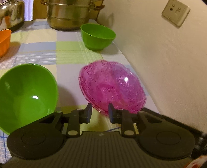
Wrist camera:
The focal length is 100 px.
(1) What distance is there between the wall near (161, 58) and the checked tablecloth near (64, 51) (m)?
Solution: 0.346
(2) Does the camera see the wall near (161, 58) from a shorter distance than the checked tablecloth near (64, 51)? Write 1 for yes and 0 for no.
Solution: 1
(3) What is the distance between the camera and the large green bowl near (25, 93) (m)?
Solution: 0.180
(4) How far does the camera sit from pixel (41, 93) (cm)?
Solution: 19.2
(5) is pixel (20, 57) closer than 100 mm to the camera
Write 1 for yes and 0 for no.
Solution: 0
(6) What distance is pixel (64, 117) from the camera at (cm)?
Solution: 8.8
